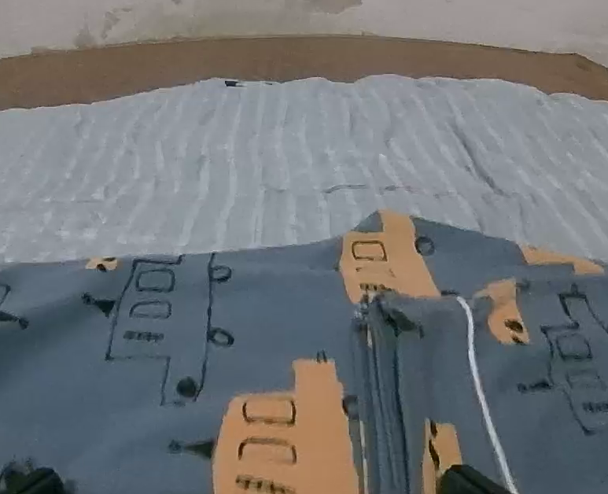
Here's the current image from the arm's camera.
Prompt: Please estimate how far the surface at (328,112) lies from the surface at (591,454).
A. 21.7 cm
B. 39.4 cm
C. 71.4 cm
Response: B

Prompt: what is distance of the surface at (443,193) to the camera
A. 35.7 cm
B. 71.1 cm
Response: A

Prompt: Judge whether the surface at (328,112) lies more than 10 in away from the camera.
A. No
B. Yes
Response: B

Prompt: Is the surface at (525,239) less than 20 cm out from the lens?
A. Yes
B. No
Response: B

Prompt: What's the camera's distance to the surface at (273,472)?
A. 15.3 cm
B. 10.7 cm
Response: A

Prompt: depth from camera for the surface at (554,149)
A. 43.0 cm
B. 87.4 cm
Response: A

